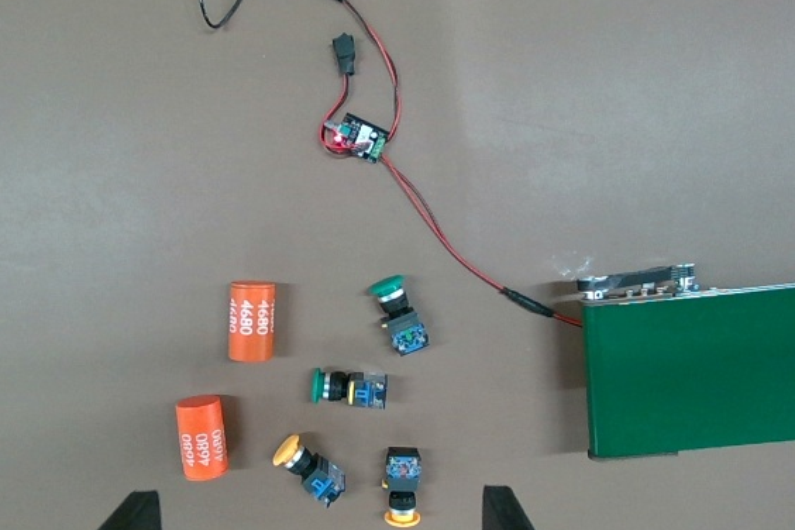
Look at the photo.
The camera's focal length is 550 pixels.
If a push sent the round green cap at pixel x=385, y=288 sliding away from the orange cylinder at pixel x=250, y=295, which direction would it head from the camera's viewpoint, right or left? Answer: right
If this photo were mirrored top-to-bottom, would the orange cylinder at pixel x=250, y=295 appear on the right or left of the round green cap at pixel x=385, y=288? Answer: left
